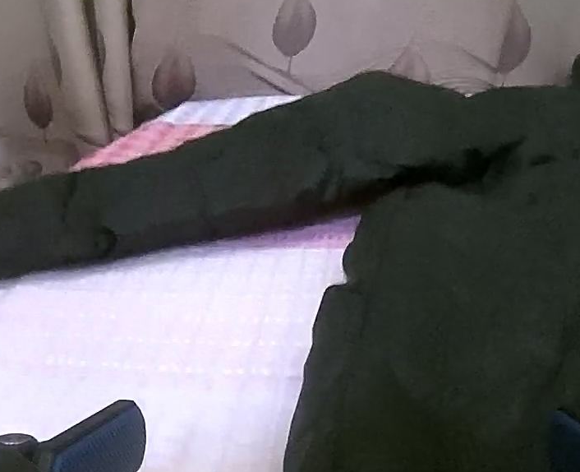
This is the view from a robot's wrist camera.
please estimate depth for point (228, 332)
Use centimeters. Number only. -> 26.7
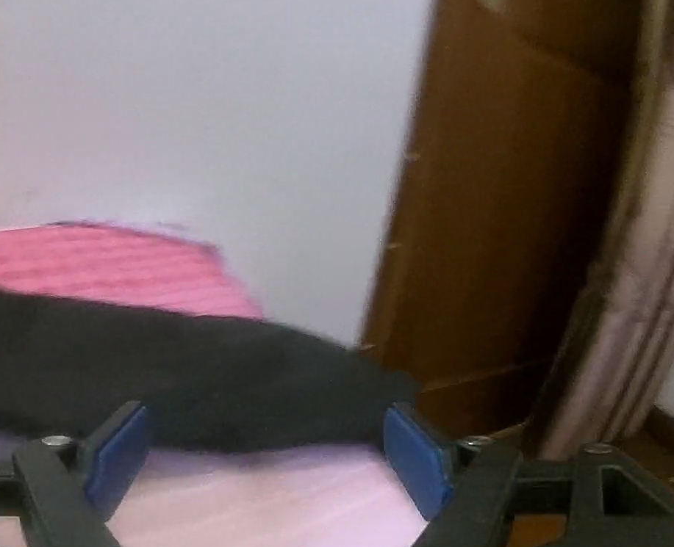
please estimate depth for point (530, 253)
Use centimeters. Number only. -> 97.0
